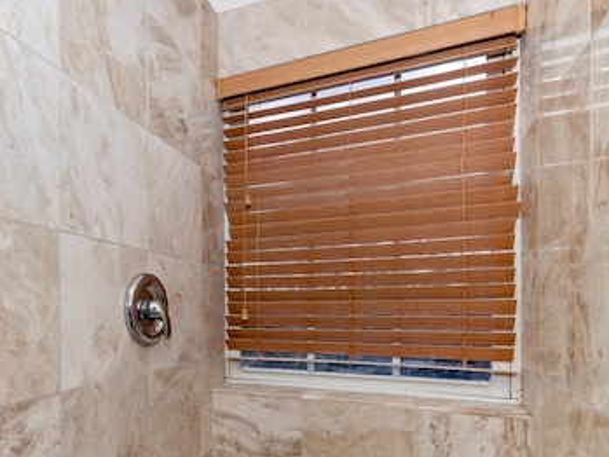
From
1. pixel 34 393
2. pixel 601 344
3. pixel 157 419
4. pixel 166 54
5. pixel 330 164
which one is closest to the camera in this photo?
pixel 34 393

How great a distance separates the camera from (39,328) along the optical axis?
0.71 metres

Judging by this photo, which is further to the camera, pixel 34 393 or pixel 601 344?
pixel 601 344

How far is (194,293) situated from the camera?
139 cm

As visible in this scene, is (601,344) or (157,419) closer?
(601,344)

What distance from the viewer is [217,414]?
1.41 metres

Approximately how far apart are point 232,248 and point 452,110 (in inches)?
32.1

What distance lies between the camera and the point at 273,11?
66.7 inches

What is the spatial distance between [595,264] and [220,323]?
1.08 metres

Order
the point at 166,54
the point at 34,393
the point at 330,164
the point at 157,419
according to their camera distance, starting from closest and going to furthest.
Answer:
the point at 34,393
the point at 157,419
the point at 166,54
the point at 330,164

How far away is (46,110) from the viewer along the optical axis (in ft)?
2.65

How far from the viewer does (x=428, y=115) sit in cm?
155

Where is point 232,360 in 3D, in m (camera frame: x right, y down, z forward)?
(-0.28, 0.51, 1.59)

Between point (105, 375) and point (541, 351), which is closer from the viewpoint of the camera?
point (105, 375)

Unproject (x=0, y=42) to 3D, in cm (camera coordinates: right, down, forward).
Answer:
(-52, -32, 72)

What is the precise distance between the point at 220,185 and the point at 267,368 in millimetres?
709

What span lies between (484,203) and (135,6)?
112 centimetres

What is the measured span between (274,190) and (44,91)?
912 millimetres

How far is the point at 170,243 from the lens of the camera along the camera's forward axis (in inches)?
49.3

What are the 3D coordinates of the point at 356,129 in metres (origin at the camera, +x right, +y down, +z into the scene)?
(0.14, -0.30, 1.59)

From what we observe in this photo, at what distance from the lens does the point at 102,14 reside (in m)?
1.03

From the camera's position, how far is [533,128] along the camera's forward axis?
1380 mm

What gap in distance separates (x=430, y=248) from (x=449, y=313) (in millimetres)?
205
